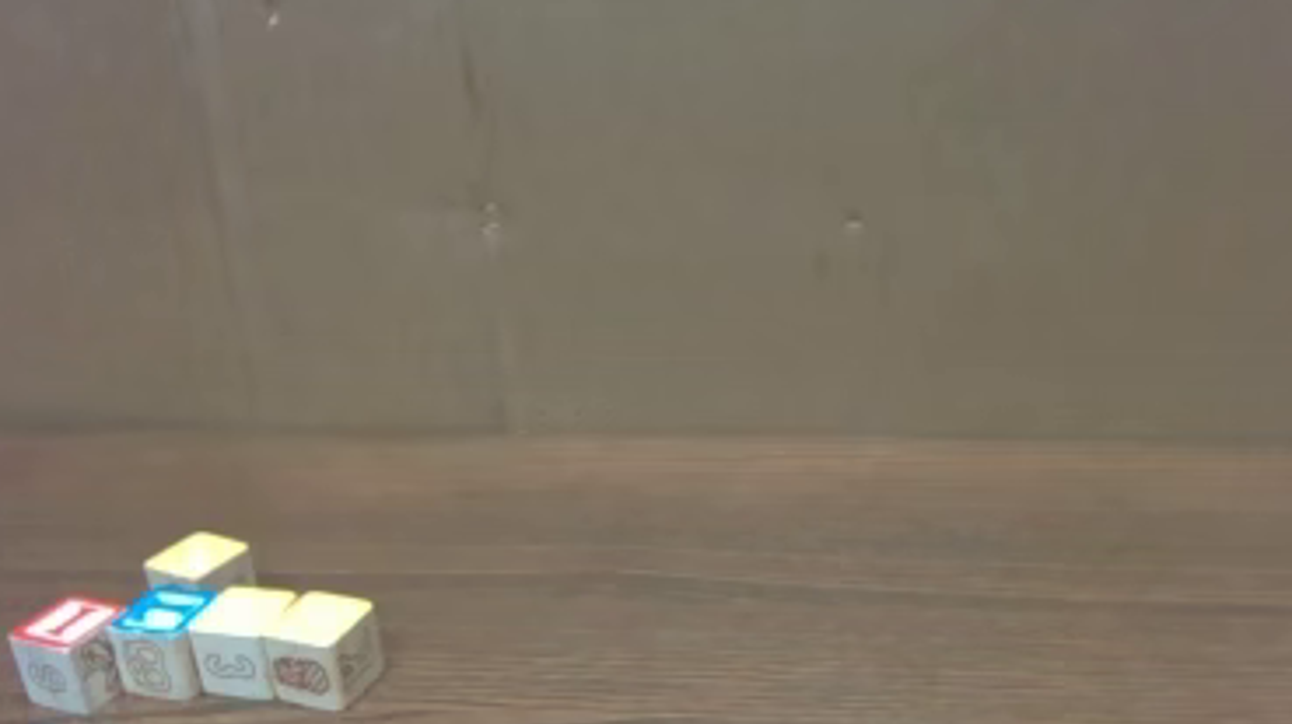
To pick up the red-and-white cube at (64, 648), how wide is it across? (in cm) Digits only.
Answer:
3.6
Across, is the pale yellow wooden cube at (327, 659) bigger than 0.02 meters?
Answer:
Yep
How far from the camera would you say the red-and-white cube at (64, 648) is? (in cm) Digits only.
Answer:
41.1
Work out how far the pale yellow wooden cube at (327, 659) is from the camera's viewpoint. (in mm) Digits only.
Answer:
410
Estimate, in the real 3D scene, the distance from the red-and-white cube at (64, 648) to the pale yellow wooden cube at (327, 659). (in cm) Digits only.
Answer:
9.7
